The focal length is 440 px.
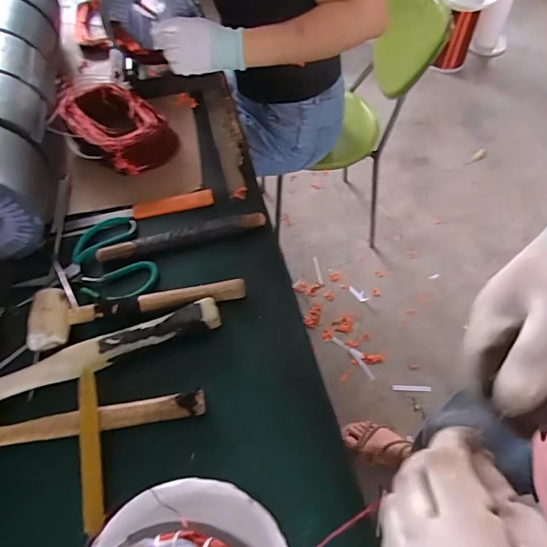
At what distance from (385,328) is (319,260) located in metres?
0.324

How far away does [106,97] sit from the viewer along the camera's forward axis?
0.733 meters

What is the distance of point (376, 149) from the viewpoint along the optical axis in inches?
49.10

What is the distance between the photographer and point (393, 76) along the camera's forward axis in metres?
1.156

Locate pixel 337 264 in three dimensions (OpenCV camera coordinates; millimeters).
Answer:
(224, -30, 1534)

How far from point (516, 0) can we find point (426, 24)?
1.644 metres

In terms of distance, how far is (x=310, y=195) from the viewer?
1.742 meters

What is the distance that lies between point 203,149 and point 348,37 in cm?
31.1

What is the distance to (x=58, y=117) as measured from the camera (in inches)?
26.98

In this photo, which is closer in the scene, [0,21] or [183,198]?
[183,198]

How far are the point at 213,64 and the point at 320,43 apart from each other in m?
0.186

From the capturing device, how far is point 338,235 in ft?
5.651

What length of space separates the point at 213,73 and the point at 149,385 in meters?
0.569

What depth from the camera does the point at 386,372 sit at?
1.319 m

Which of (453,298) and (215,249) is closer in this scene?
(215,249)

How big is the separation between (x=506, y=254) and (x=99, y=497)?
4.945 ft

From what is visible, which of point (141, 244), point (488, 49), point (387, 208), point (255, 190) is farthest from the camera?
point (488, 49)

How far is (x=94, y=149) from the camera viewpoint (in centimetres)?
66.2

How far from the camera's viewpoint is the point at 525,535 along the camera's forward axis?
19.8cm

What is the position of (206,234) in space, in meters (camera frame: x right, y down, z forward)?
(-0.092, -0.054, 0.608)

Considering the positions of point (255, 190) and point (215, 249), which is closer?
point (215, 249)

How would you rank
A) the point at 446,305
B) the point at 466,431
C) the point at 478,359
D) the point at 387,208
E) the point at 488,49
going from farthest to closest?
the point at 488,49, the point at 387,208, the point at 446,305, the point at 478,359, the point at 466,431

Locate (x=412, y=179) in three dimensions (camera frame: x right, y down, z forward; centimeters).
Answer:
(56.7, -38.5, 179.5)
